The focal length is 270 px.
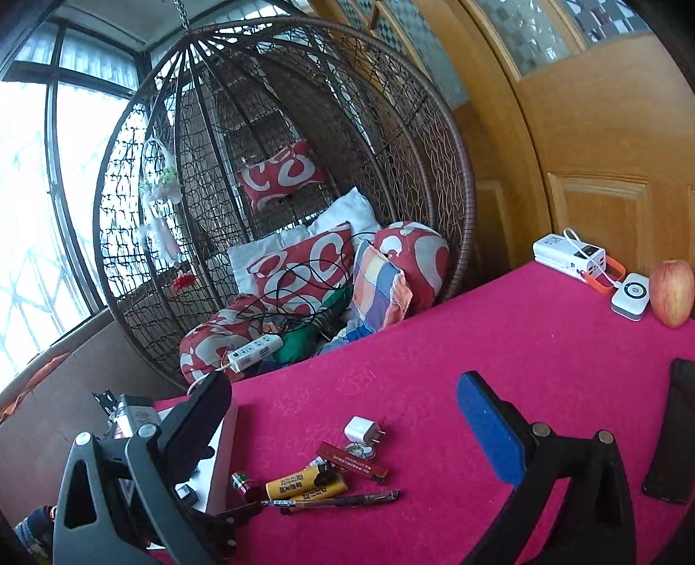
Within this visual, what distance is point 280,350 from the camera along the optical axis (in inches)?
23.16

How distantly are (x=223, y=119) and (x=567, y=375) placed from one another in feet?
4.292

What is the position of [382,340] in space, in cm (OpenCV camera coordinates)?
(6.1, 9.8, 45.4)

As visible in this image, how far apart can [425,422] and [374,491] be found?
0.098 meters

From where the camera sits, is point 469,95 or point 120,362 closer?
point 469,95

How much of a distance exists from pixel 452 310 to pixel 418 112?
484mm

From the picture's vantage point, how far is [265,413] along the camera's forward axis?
0.388 metres

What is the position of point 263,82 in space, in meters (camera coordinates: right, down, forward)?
(-0.412, -0.998, 1.021)

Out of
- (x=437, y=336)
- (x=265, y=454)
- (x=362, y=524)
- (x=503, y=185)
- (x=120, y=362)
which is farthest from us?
(x=120, y=362)

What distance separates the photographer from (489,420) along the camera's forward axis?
0.075 meters

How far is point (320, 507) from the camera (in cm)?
20.7

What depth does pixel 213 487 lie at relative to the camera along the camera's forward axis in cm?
22.3

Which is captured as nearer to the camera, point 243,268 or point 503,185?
point 503,185

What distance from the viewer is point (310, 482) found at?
220mm

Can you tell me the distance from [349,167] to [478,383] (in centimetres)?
101.2

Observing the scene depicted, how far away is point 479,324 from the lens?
1.242 feet

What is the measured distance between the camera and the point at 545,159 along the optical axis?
1.251ft
